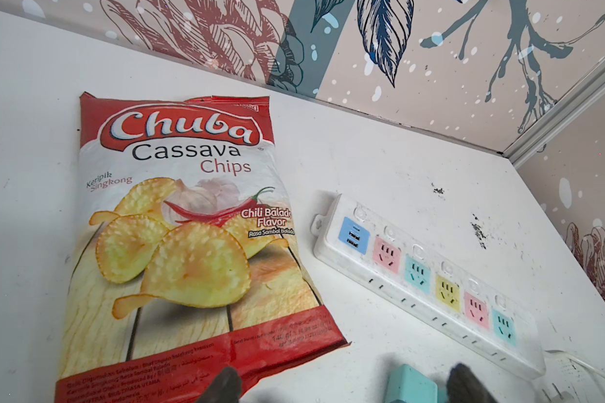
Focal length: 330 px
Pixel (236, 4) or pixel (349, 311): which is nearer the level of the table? pixel (349, 311)
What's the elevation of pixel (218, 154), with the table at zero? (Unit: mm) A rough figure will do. about 57 millimetres
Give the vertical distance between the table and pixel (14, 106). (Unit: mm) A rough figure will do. about 0 millimetres
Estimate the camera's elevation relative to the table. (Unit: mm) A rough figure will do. about 276 millimetres
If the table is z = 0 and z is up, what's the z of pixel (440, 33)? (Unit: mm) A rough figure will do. about 154 millimetres
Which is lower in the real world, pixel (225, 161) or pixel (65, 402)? pixel (65, 402)
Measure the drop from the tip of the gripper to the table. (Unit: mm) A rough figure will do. about 184 millimetres
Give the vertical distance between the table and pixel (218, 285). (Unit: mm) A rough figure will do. about 46 millimetres
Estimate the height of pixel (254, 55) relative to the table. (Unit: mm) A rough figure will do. about 16 millimetres
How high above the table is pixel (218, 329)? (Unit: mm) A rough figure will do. about 35 millimetres
